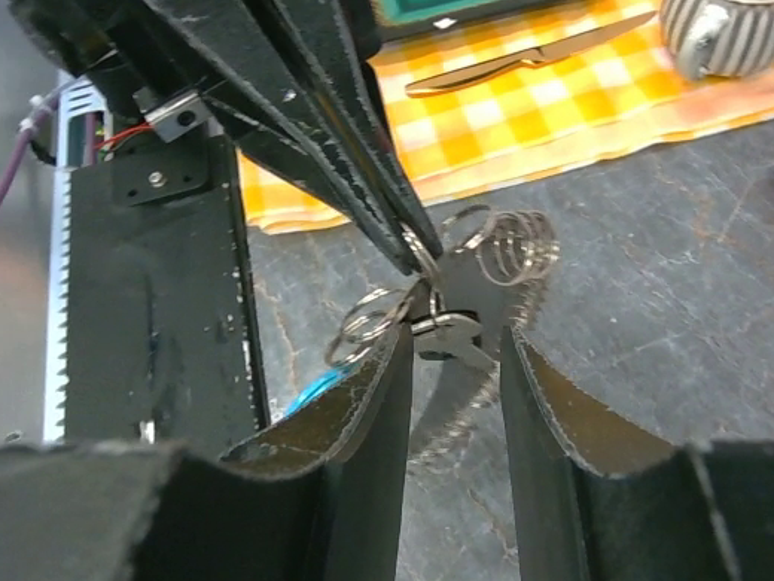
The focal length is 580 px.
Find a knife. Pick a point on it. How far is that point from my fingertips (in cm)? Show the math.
Where the fingertips would meet: pixel (457, 342), depth: about 14.9 cm
Knife: pixel (545, 54), depth: about 45.8 cm
Ahead = object depth - fingertip depth = 45.8 - 14.9 = 30.9 cm
Right of the fingertips: about 6.6 cm
Down from the fingertips: about -18.3 cm
Distance = sqrt(ahead^2 + right^2 + down^2) = sqrt(30.9^2 + 6.6^2 + (-18.3)^2) = 36.5 cm
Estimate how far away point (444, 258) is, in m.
0.158
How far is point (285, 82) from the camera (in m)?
0.136
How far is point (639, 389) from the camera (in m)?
0.343
